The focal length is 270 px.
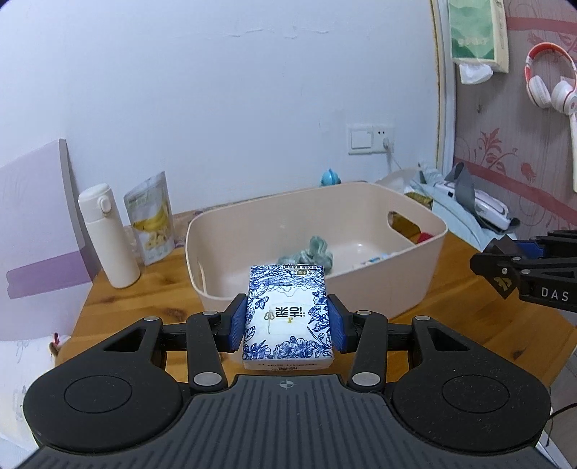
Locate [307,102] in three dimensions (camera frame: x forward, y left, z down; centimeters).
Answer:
(66.9, -5.5, -36.4)

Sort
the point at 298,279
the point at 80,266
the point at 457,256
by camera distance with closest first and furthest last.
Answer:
the point at 298,279
the point at 457,256
the point at 80,266

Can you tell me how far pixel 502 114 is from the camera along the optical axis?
56.0 centimetres

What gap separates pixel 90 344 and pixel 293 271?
356 mm

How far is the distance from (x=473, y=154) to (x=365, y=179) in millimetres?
412

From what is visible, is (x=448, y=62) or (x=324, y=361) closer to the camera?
(x=324, y=361)

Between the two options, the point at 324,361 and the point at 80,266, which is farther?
the point at 80,266

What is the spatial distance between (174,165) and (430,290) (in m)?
0.636

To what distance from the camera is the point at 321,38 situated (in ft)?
1.936

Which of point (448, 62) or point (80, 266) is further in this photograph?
point (448, 62)

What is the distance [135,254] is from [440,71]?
3.545 ft

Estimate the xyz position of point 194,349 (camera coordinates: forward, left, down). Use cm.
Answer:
(7.4, 2.9, 3.5)

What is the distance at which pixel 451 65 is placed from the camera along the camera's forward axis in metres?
0.664

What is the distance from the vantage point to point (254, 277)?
6.00 inches

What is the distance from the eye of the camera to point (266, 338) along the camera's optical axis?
0.125m

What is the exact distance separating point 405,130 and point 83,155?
0.978 metres

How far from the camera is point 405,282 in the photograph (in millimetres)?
271

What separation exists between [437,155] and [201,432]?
42.32 inches

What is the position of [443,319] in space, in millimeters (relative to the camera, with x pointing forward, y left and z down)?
(304, -209, 110)

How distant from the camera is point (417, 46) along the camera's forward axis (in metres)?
0.660

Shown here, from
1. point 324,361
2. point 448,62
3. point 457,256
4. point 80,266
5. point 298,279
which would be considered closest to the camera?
point 324,361

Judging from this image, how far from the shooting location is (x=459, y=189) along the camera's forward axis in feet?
2.029

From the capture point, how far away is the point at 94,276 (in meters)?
0.596
